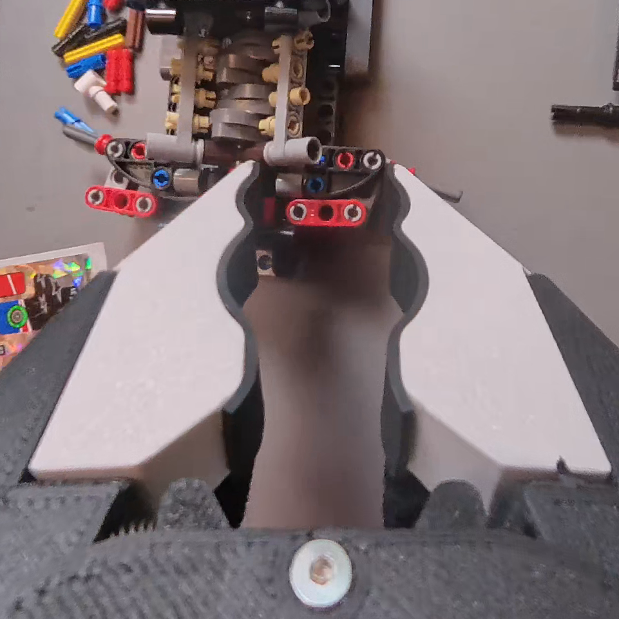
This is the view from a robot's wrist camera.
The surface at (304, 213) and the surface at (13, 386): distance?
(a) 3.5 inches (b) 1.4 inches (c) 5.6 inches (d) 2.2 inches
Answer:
(a)
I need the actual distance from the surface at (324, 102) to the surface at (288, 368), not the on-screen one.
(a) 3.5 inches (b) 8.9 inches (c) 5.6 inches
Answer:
(a)
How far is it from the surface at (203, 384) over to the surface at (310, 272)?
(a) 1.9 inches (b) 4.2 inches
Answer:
(b)
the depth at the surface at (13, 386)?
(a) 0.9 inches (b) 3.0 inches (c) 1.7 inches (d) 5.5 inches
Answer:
(b)
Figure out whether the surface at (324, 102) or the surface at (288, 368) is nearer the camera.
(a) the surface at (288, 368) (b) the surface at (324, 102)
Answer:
(b)
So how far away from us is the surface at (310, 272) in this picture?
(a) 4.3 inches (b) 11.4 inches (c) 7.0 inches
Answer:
(c)
